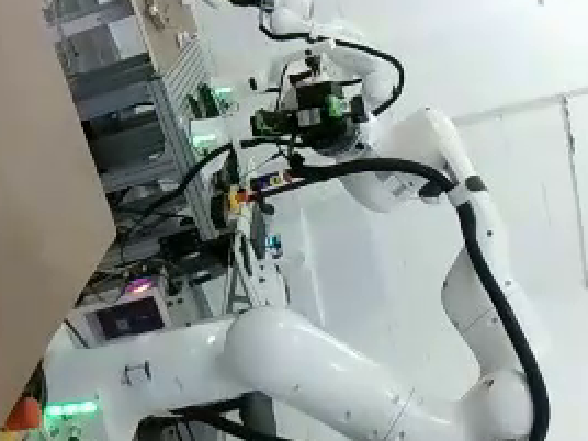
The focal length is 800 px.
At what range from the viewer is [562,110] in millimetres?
4510

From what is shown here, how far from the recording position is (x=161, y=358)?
1.05 meters

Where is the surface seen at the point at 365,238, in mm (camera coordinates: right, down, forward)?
(382, 90, 4240)

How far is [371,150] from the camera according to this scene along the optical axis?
1.17m

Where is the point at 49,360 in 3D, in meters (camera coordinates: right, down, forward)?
(-0.344, 0.195, 1.070)

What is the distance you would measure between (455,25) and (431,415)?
373.8 cm

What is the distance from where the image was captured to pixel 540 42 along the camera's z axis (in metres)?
4.38

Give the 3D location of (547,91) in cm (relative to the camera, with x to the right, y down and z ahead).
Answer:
(148.6, -77.4, 448.3)

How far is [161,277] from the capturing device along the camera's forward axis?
301.7cm

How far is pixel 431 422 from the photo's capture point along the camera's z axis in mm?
985

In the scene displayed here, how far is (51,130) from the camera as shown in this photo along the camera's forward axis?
3.321 ft

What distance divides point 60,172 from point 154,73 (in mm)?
1586

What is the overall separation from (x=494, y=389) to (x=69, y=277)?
55.2 cm

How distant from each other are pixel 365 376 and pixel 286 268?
8.017 feet

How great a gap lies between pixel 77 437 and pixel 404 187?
59.3cm

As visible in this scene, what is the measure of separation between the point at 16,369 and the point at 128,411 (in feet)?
1.05

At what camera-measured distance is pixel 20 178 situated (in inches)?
34.63

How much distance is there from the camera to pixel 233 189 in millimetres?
3050
